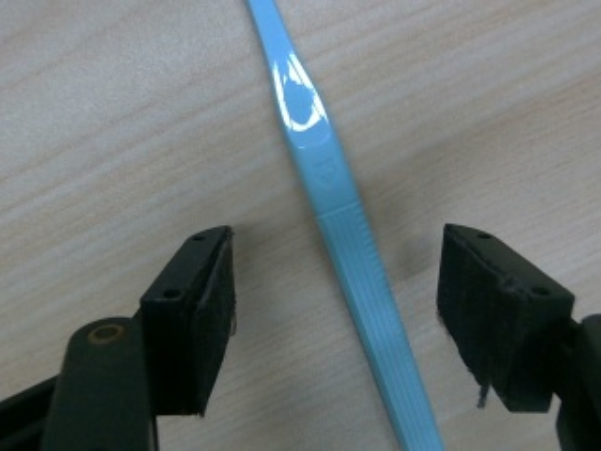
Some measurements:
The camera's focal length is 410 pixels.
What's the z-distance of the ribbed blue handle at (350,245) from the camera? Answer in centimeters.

roughly 11 centimeters

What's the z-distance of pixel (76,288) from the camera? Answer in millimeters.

roughly 112 millimeters

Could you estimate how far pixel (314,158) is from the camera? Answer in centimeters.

roughly 11 centimeters

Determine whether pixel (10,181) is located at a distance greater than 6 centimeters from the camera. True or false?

true

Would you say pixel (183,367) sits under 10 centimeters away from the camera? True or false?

true

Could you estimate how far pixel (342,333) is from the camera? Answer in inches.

roughly 5 inches

